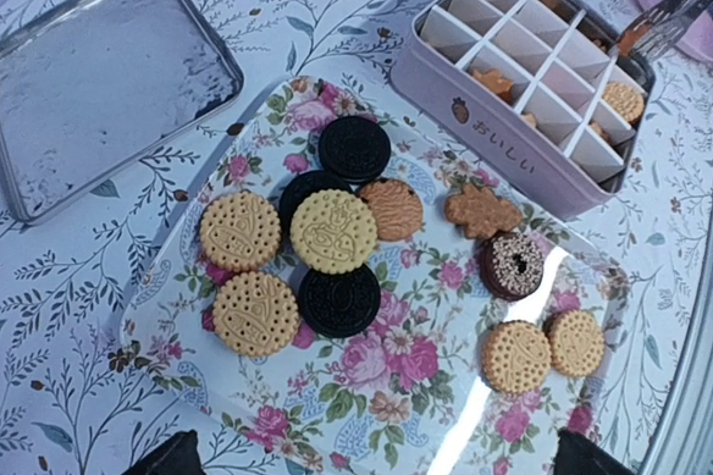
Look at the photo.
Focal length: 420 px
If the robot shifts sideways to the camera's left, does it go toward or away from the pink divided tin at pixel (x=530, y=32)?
away from
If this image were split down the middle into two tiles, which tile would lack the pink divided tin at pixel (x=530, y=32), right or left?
left
